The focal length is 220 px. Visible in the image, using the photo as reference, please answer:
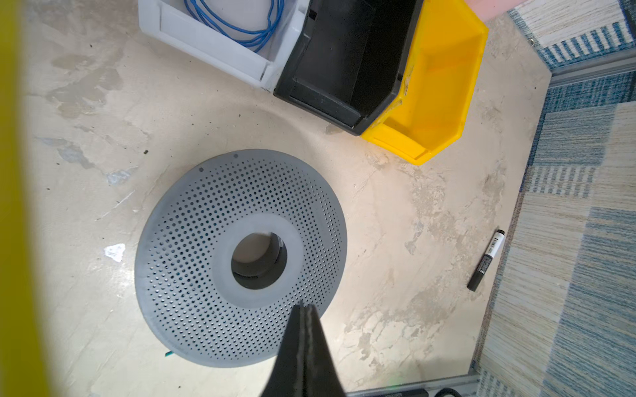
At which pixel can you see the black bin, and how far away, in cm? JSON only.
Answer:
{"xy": [344, 68], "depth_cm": 29.9}

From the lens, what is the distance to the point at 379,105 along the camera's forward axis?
0.836ft

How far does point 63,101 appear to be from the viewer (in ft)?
0.64

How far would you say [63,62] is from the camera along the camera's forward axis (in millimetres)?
192

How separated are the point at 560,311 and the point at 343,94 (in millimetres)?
634

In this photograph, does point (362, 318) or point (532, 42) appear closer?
point (362, 318)

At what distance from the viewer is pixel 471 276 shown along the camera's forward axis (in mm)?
491

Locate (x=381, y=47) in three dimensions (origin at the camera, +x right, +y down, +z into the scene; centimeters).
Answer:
(9.5, -16.9, 27.7)

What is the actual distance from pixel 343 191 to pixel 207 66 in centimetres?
21.9

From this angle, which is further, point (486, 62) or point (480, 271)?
point (480, 271)

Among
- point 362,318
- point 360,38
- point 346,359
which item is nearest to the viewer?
point 346,359

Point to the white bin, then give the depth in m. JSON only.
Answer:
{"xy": [213, 48], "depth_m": 0.203}

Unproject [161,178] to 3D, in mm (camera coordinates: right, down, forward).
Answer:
(-149, -13, 231)

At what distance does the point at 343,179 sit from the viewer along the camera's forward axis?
32.1 cm

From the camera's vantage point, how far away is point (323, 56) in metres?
0.28

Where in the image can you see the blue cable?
[241, 30]

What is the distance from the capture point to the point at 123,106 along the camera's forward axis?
0.21 meters

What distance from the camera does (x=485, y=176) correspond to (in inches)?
18.52

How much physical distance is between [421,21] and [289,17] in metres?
0.16

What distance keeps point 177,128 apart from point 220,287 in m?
0.16
